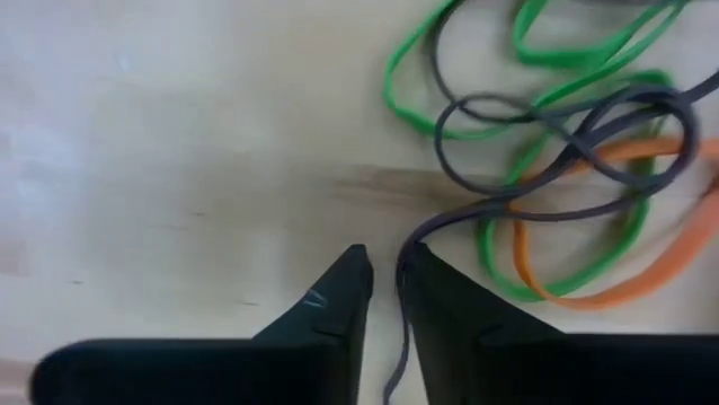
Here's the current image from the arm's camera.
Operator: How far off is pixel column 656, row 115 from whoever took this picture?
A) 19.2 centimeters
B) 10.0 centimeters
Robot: B)
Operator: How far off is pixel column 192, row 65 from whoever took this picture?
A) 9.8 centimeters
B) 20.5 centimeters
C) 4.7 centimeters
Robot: A)
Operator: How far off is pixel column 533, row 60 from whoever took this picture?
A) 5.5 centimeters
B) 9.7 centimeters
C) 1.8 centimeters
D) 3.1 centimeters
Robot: B)
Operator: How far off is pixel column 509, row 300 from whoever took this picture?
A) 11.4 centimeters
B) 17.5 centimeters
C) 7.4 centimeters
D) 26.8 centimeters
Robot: A)
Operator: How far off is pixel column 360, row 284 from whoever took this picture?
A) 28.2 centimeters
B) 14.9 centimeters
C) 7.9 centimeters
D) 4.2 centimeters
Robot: C)
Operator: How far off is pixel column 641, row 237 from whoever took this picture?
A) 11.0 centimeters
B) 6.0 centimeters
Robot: A)
